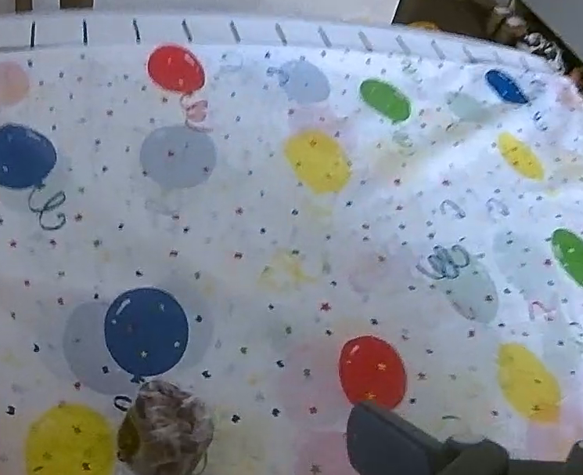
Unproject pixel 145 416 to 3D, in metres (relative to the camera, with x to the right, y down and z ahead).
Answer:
(-0.051, 0.064, 0.197)

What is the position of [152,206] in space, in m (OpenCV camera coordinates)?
(-0.071, -0.016, 0.298)

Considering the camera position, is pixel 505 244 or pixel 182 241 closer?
pixel 182 241

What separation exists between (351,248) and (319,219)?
0.079 ft

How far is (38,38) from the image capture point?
0.364 m

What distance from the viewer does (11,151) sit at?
0.295 meters

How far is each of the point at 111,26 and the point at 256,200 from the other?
7.31 inches

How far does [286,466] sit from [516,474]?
0.158 m

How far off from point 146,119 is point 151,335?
0.480ft

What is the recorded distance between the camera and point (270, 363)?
25.8cm

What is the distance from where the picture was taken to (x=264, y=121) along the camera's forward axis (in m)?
0.365

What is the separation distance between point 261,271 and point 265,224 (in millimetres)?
31

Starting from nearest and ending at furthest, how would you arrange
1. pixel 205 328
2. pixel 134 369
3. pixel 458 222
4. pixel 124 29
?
pixel 134 369, pixel 205 328, pixel 458 222, pixel 124 29

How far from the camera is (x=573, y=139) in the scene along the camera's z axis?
46.4 cm

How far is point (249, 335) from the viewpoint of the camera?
26.5cm

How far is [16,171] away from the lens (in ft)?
0.943

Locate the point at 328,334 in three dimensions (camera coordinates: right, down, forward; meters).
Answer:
(0.018, 0.045, 0.276)

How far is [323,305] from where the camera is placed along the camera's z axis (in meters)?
0.287

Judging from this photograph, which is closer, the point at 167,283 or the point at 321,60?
the point at 167,283

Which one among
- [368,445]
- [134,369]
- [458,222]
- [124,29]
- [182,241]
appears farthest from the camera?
[124,29]

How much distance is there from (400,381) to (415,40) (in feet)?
1.090

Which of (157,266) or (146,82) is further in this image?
(146,82)

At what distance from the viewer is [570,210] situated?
400 millimetres
